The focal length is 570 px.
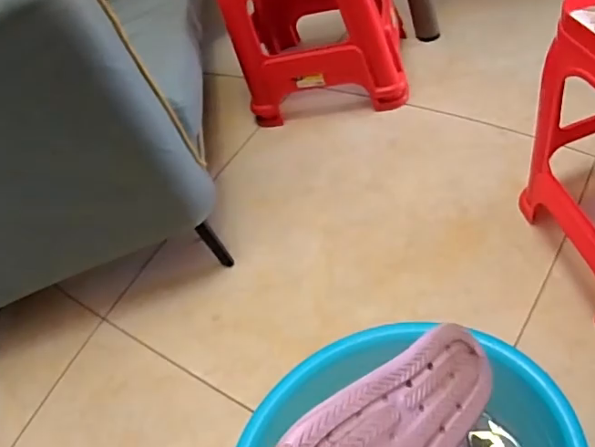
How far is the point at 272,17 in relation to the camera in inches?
60.59

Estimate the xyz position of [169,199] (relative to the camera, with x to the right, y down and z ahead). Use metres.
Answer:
(-0.219, -0.045, 0.957)

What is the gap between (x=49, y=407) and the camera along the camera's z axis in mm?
1079

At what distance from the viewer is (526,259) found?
38.25 inches

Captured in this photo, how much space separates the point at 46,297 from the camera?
4.271 ft

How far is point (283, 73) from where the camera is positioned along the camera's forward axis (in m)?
1.311

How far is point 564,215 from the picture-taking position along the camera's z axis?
2.817 feet

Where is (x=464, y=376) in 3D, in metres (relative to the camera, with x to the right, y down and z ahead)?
(0.145, 0.127, 0.458)

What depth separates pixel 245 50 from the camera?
4.235ft

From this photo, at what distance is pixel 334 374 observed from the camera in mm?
564

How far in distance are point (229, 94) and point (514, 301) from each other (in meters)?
0.991

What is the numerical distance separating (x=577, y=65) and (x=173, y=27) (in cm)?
86.3

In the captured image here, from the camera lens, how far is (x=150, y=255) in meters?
1.226

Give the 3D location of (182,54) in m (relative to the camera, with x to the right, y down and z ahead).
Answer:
(-0.231, -0.359, 1.121)
